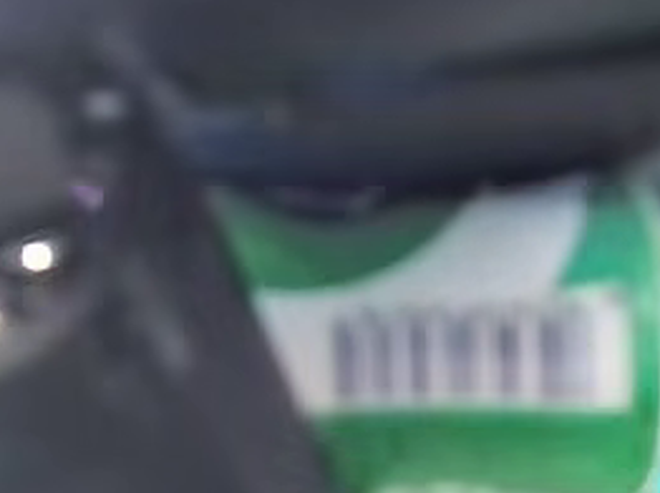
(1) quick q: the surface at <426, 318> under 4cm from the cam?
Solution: No.
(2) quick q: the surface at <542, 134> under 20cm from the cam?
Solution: Yes.
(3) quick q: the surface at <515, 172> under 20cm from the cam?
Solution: Yes.
